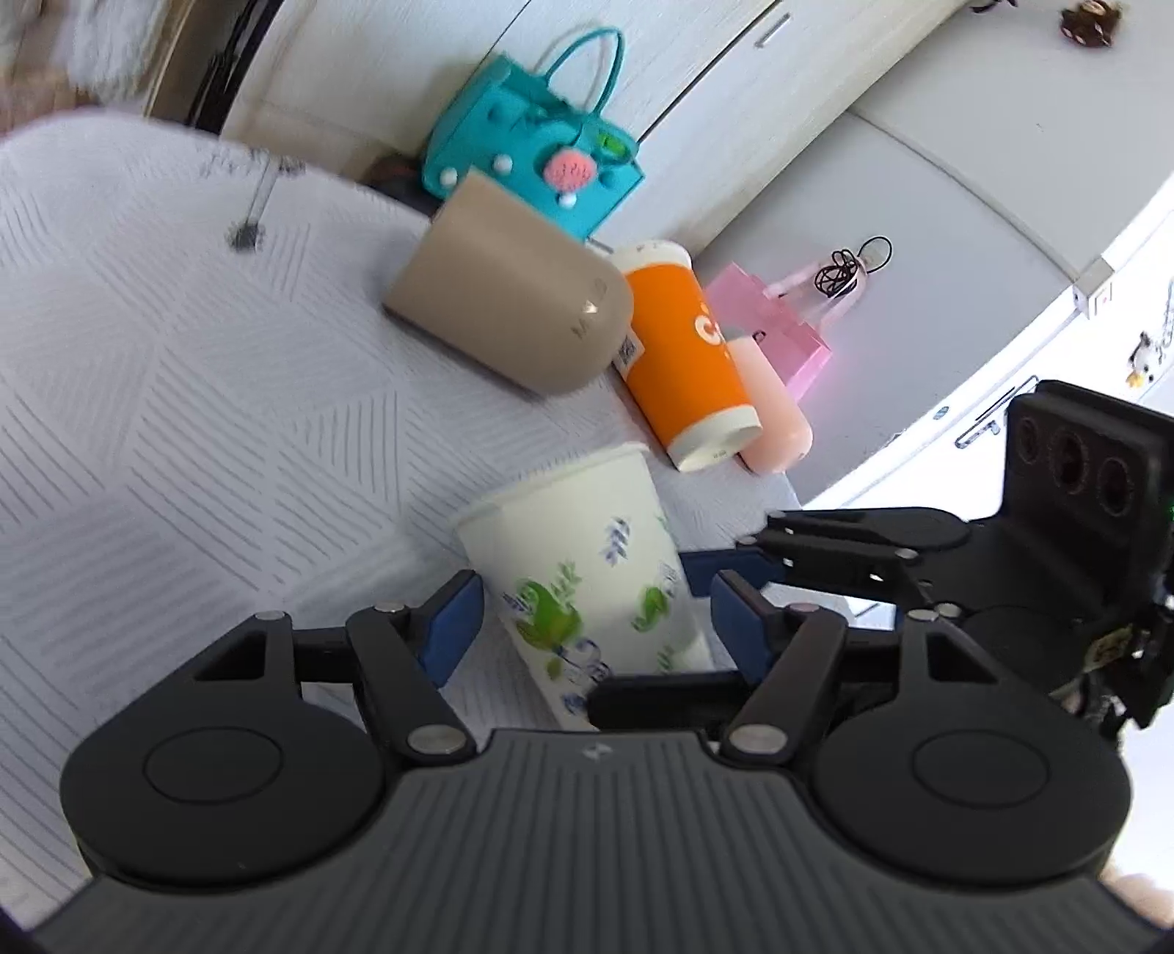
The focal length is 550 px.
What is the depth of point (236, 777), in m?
0.043
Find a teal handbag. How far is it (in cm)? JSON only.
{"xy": [560, 157], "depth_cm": 67.7}
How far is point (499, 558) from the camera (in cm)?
14.0
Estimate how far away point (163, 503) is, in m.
0.118
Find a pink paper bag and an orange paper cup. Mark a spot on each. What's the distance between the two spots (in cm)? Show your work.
Pink paper bag: at (739, 299), depth ≈ 102.6 cm
Orange paper cup: at (674, 362), depth ≈ 31.1 cm
Difference across the image ≈ 35.0 cm
Depth difference = 102.6 − 31.1 = 71.5 cm
Distance = √(difference across the image² + depth difference²) = √(35.0² + 71.5²) = 79.6 cm
